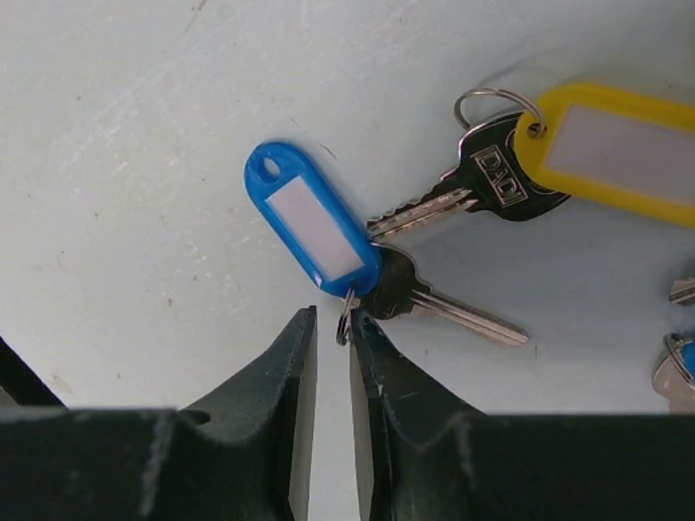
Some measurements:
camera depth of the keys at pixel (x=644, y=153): 10.2 cm
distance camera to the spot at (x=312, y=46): 11.8 cm
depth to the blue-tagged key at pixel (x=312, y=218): 14.3 cm
